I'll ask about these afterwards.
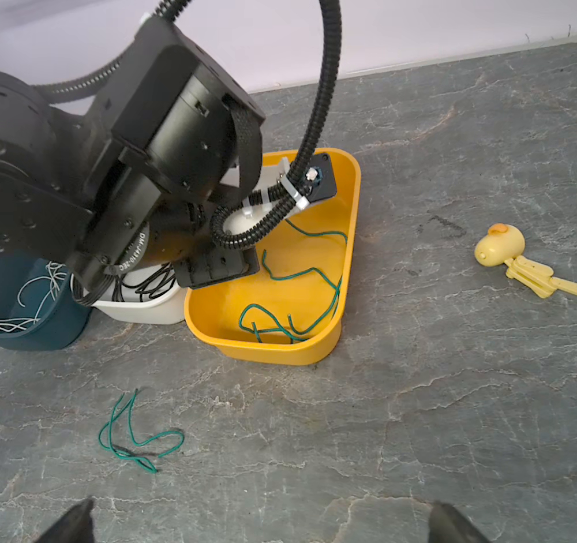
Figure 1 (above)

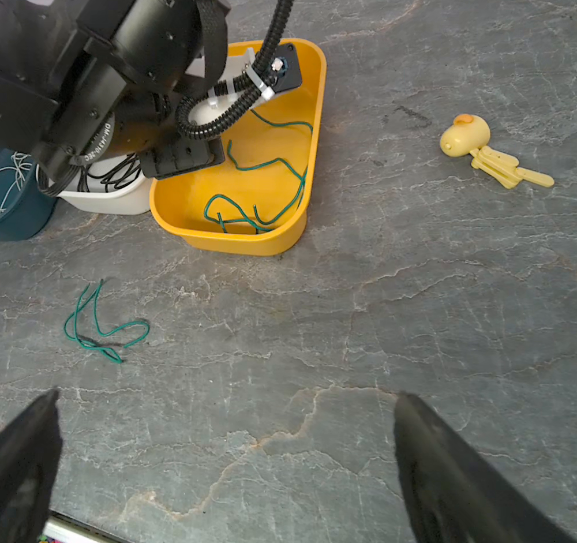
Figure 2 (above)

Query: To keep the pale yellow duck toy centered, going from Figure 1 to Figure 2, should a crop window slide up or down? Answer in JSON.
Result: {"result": "up"}
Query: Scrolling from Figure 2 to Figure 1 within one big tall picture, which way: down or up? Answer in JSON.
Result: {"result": "up"}
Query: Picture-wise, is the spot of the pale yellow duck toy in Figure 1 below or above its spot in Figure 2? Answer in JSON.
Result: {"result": "below"}
